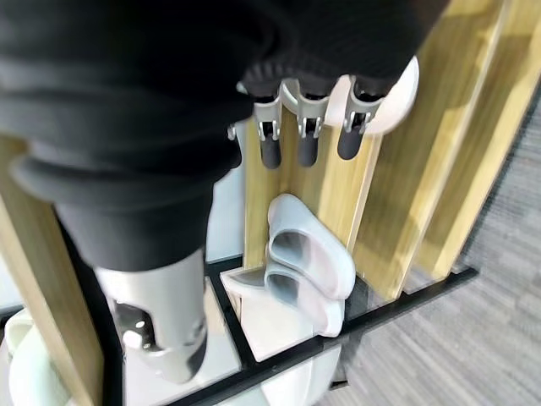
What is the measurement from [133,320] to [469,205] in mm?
685

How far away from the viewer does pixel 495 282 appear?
624mm

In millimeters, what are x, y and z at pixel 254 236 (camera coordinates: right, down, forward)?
(-8, 45, 584)

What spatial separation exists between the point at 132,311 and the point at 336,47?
7.9 cm

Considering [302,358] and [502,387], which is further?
[502,387]

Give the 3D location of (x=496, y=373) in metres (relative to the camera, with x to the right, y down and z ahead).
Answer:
(0.583, 0.386, 0.645)

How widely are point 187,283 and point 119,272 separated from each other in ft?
0.052

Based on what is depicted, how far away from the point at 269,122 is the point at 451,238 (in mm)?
629

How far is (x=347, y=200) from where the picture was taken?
1.318 ft

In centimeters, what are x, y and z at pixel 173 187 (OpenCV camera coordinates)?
(-1.7, -0.6, 5.3)

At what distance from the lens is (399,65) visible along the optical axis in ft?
0.236

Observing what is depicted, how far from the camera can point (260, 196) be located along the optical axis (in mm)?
544

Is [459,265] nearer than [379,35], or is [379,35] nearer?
[379,35]

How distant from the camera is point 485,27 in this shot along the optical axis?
0.350 meters

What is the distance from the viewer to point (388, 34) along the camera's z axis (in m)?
0.061

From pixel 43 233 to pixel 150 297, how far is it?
0.181 metres

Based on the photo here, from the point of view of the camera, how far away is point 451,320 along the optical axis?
0.729m

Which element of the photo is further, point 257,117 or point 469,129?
point 469,129

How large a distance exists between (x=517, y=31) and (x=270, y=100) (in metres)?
0.601

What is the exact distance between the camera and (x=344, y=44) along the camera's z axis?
62 mm

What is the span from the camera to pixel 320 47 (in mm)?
61

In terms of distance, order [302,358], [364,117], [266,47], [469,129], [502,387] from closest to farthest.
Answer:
[266,47] → [364,117] → [302,358] → [469,129] → [502,387]

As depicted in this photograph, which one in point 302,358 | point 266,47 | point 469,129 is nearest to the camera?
point 266,47
